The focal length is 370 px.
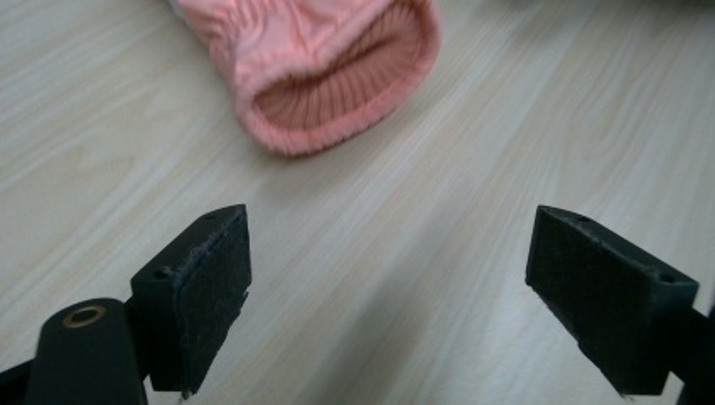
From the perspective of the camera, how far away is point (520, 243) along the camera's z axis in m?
0.16

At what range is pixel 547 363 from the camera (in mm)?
140

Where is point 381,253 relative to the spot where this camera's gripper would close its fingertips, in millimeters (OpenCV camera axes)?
(1, 14, 39)

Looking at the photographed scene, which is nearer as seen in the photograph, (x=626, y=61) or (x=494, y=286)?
(x=494, y=286)

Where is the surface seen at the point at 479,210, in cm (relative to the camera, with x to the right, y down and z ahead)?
(5.5, 0.3, 16.5)

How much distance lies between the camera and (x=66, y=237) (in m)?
0.14

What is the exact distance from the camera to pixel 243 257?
0.09 metres

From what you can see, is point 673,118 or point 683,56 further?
point 683,56

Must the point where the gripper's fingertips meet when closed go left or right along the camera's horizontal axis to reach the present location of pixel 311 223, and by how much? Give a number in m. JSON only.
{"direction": "left", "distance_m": 0.029}

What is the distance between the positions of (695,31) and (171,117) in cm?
31.2

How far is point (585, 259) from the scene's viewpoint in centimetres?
7.2

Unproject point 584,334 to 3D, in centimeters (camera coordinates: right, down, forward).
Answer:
(4.7, 2.7, 7.5)

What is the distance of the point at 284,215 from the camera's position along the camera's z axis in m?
0.16

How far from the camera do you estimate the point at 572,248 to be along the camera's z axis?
7.5 centimetres

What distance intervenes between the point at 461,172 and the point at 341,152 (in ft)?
0.19

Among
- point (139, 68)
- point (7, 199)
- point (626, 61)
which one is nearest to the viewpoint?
point (7, 199)

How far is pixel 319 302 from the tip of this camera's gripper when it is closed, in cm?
5.0

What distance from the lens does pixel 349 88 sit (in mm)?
159

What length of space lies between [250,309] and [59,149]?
0.11m

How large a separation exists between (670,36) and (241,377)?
30.1 cm

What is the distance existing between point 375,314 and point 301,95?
0.301 feet

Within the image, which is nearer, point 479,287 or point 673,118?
point 479,287

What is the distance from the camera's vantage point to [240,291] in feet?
0.28

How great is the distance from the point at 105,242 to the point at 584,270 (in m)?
0.16

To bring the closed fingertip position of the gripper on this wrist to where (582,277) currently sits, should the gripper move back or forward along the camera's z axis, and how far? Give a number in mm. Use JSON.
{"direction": "back", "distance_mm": 40}

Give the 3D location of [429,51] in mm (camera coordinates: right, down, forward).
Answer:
(33, -69, 166)

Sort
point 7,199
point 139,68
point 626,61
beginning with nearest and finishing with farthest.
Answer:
point 7,199
point 139,68
point 626,61
